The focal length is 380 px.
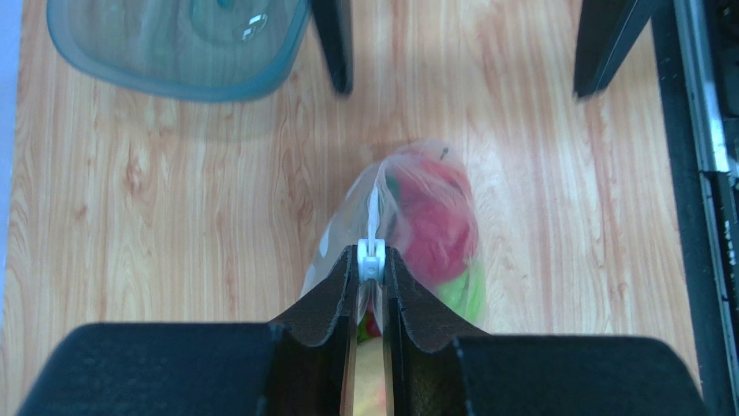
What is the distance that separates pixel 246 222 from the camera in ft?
1.289

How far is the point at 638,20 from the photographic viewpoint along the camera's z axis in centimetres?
11.1

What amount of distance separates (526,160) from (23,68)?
581mm

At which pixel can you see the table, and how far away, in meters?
[173, 208], 0.403 meters

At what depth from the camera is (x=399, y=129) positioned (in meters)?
0.388

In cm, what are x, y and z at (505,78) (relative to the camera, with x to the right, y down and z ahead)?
(13.4, -13.6, 38.3)

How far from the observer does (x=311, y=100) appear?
40.0 centimetres

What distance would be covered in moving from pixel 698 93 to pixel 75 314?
68.1 centimetres

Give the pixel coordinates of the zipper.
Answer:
(374,212)

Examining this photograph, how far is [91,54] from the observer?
0.358 meters

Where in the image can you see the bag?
(408, 186)

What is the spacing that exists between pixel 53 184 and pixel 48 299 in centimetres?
12.8

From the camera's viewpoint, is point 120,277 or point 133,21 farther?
point 133,21

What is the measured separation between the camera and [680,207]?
35.6cm

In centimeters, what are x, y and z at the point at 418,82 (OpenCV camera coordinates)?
(4.5, -13.5, 39.1)

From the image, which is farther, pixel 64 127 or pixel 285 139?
pixel 64 127

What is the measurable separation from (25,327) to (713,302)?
70.1 centimetres

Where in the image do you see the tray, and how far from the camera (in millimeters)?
(173, 61), 421 millimeters

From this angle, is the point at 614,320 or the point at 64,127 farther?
the point at 64,127

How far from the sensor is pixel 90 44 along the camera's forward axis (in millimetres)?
433

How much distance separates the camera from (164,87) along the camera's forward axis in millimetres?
329
